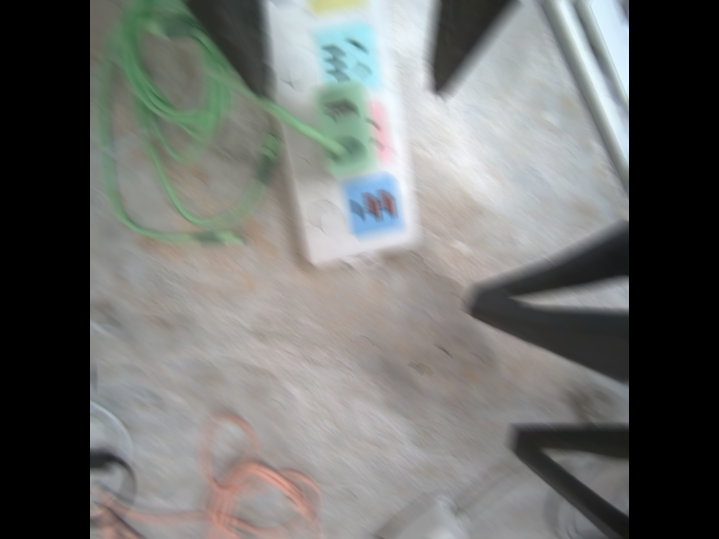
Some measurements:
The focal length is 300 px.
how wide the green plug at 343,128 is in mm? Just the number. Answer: 24
